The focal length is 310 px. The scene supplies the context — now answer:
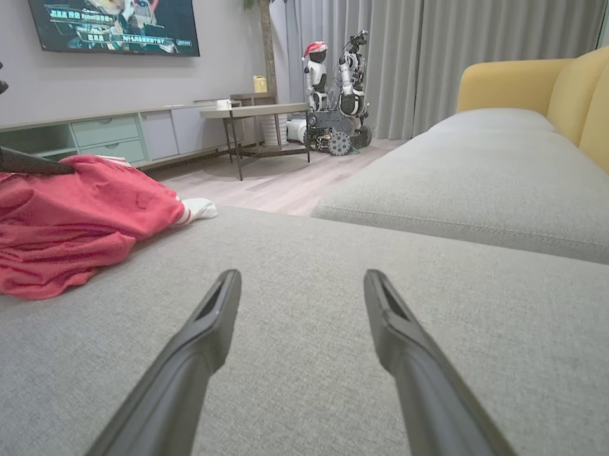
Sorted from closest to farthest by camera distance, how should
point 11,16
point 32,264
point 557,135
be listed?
point 32,264 < point 557,135 < point 11,16

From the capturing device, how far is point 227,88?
3.118 m

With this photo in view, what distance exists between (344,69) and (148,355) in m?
2.920

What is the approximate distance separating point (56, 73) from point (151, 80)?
66.4 cm

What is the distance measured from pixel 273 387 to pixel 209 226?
11.36 inches

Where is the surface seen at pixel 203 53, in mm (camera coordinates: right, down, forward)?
(-886, -1524, 2817)

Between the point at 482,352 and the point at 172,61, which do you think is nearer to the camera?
the point at 482,352

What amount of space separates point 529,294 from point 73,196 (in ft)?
1.412

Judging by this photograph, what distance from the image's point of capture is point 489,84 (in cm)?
231.6

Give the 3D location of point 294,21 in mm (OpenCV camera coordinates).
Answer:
(-121, -2340, 3693)

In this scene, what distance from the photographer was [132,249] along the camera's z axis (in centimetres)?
35.4

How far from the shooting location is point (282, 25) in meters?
3.637

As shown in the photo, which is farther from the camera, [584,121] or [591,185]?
[584,121]

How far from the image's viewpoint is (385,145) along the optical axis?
323.1cm

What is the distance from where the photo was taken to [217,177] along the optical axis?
91.88 inches

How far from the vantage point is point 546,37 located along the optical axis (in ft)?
8.833

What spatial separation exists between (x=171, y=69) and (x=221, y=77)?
1.809 feet

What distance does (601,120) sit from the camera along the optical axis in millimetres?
957

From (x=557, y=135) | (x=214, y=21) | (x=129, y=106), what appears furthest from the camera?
(x=214, y=21)

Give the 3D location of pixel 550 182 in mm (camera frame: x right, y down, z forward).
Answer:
(441, -82, 568)

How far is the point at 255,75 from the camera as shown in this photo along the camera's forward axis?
3.420m

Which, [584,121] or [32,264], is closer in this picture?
[32,264]

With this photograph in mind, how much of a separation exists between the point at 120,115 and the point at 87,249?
2060 millimetres
